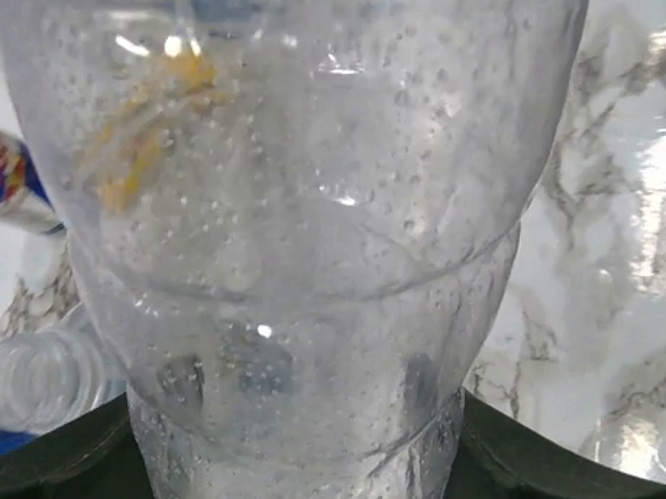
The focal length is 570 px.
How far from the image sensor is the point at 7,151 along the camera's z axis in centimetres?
32.8

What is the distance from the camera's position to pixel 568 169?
1.034 ft

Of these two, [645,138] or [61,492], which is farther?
[645,138]

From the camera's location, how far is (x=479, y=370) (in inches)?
11.98

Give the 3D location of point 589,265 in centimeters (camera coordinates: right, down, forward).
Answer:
(13.7, 0.9, 30.2)

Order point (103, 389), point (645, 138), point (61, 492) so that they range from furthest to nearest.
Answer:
point (645, 138) > point (103, 389) > point (61, 492)

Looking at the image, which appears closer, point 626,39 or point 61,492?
point 61,492

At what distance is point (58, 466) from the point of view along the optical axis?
76 mm

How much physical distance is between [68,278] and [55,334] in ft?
0.803

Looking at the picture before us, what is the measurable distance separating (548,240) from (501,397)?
88 mm

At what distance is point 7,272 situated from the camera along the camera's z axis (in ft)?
1.320

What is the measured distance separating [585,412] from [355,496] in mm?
265

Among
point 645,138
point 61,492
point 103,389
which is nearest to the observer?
point 61,492

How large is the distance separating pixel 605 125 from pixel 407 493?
301mm

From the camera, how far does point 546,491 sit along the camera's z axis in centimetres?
6.0

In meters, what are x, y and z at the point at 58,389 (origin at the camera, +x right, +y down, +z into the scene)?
(-0.078, 0.040, 0.157)

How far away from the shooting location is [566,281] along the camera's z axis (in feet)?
0.994

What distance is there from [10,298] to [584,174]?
0.383 m

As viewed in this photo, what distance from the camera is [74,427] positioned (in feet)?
0.302

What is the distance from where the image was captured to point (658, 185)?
30.1cm

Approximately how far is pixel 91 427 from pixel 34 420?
0.081 m

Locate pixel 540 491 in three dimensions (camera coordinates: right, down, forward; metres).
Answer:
(0.023, 0.026, 0.060)
